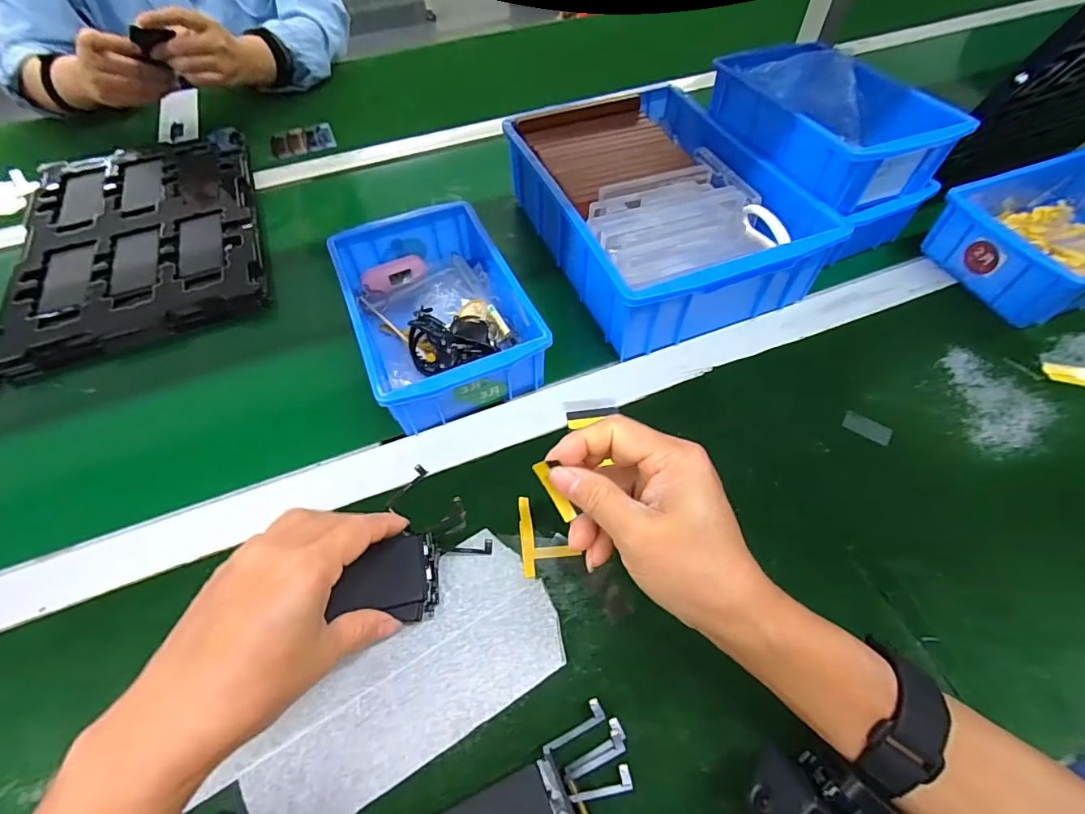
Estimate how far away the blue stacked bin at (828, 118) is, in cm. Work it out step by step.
Edges: (713, 61), (938, 169)
Actual span ≈ 23.0 cm
Apparent span = sqrt((938 - 713)^2 + (169 - 61)^2) = 250 px
Focal length ≈ 480 px
Depth = focal length * actual span / apparent span = 480 * 23.0 / 250 = 44.2 cm
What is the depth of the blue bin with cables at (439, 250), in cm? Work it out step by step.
Edges: (409, 212), (477, 411)
Actual span ≈ 18.1 cm
Apparent span = sqrt((477 - 409)^2 + (411 - 212)^2) = 210 px
Depth = focal length * actual span / apparent span = 480 * 18.1 / 210 = 41.4 cm
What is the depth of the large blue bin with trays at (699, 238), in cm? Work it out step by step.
Edges: (581, 301), (839, 214)
Actual span ≈ 26.4 cm
Apparent span = sqrt((839 - 581)^2 + (301 - 214)^2) = 272 px
Depth = focal length * actual span / apparent span = 480 * 26.4 / 272 = 46.6 cm
